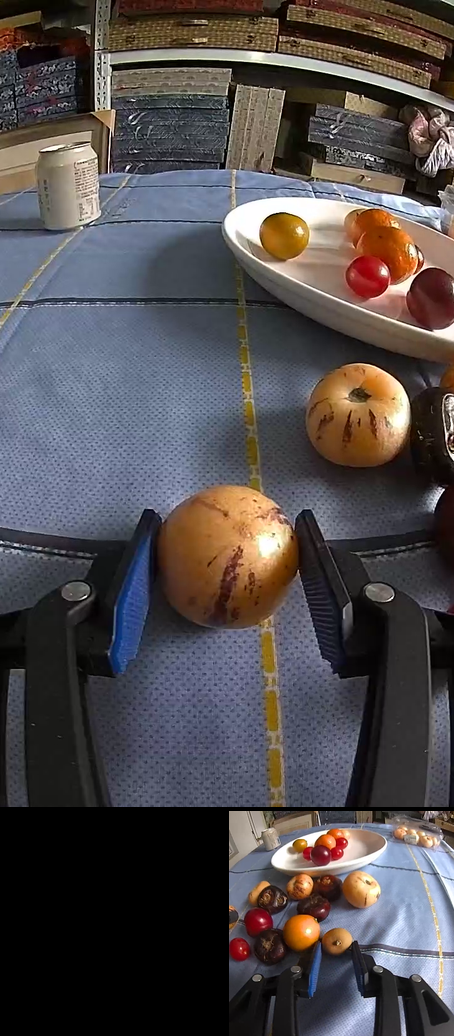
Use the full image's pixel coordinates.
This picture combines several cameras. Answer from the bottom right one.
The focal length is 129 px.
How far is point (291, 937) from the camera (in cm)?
11.5
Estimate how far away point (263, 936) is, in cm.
12.8
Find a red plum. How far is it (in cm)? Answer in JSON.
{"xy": [258, 921], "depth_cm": 13.4}
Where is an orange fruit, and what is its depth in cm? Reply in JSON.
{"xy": [301, 932], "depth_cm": 11.3}
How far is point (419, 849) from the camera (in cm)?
26.8
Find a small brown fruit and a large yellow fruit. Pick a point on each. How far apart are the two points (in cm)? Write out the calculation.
Small brown fruit: at (336, 944), depth ≈ 11.2 cm
Large yellow fruit: at (361, 889), depth ≈ 13.9 cm
Difference across the image ≈ 6.1 cm
Depth difference = 13.9 - 11.2 = 2.7 cm
Distance = √(difference across the image² + depth difference²) = √(6.1² + 2.7²) = 6.7 cm
